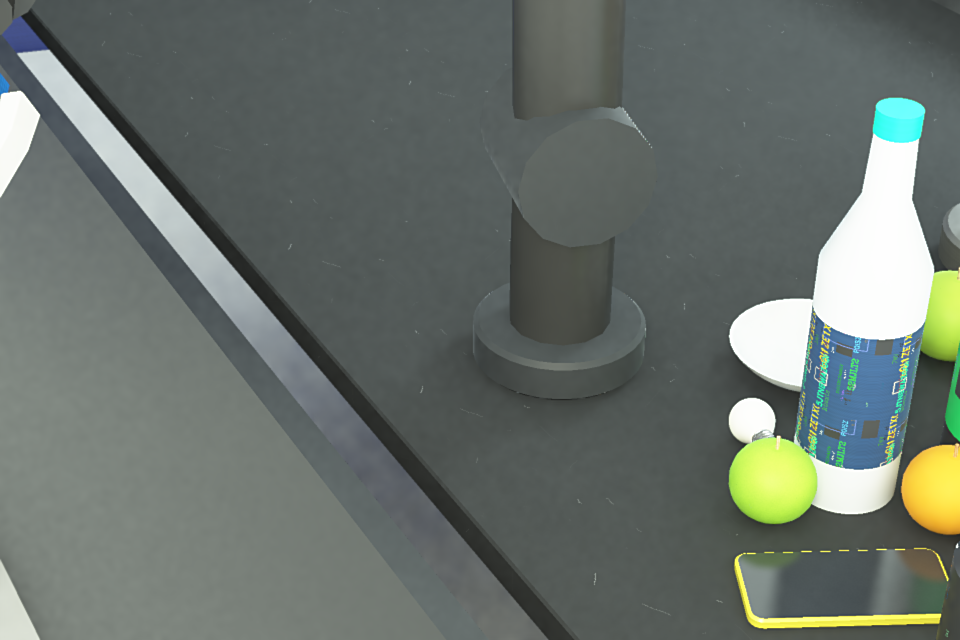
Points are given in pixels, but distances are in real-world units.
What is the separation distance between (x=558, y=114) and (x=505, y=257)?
0.997 feet

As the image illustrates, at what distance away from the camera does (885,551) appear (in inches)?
45.92

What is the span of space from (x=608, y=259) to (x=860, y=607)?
339 mm

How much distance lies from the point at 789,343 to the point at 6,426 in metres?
1.045

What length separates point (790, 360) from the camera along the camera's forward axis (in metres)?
1.367

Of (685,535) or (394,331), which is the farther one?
(394,331)

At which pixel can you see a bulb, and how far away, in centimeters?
(752,420), 125.8 centimeters

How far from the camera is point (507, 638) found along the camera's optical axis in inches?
89.31

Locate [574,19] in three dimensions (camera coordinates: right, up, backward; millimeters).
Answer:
(65, 208, -1178)

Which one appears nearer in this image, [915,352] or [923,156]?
[915,352]

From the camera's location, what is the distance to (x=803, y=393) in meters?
1.197

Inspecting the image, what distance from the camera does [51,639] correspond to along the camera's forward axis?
2168mm

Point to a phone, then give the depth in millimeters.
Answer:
[841,587], 1136 millimeters

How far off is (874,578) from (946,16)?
1.013 m

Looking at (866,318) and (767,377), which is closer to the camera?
(866,318)

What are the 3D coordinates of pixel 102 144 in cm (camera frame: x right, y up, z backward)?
(-76.7, 35.7, -345.5)

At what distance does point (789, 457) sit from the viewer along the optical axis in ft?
3.860

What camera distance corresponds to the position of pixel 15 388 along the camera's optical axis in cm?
190.1

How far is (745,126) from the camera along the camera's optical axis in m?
1.725
